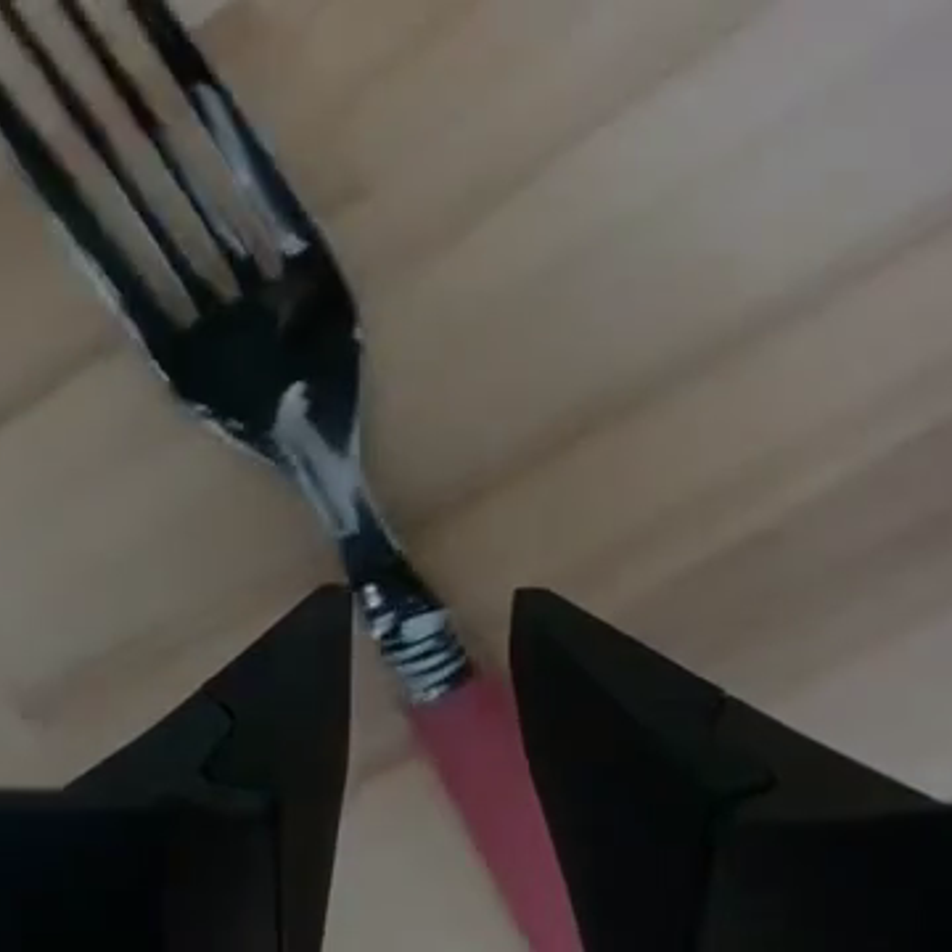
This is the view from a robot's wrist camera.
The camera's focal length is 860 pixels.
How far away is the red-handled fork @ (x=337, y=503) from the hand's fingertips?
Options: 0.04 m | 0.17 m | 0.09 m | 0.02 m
0.02 m
